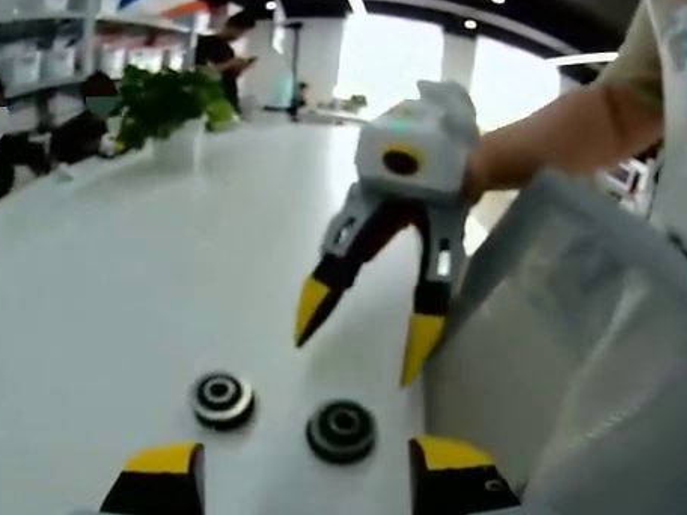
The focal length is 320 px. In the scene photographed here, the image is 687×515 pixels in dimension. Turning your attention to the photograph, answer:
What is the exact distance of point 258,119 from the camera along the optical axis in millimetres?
1840

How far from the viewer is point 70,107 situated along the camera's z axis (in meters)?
1.661

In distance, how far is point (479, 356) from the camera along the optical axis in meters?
0.261

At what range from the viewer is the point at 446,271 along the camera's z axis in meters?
0.208

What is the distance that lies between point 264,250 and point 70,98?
2697mm

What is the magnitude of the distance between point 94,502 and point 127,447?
47mm

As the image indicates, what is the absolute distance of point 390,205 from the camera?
9.47 inches

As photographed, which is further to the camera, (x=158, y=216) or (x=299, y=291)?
(x=158, y=216)

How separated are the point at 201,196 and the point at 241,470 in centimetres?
51.3

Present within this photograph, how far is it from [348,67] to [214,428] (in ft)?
17.275

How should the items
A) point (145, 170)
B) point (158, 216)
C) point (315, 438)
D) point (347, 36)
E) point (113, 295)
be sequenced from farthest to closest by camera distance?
point (347, 36) > point (145, 170) > point (158, 216) > point (113, 295) > point (315, 438)

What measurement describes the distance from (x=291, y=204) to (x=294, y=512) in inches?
18.83

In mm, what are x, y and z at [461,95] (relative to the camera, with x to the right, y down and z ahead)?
(78, -105, 178)

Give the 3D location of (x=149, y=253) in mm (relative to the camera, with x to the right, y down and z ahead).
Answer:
(-246, -10, 358)

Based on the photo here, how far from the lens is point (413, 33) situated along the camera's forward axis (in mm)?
4086

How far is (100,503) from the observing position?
10.4 cm

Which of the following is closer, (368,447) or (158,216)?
(368,447)

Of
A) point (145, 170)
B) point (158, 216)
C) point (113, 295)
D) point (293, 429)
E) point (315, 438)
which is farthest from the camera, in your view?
point (145, 170)

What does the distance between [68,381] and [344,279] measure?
0.788 feet

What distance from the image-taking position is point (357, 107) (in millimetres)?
3984

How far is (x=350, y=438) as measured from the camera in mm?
169

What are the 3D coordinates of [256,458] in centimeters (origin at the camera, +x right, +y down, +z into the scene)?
(-5.0, 12.3, 16.3)

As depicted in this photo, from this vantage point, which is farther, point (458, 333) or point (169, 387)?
point (458, 333)
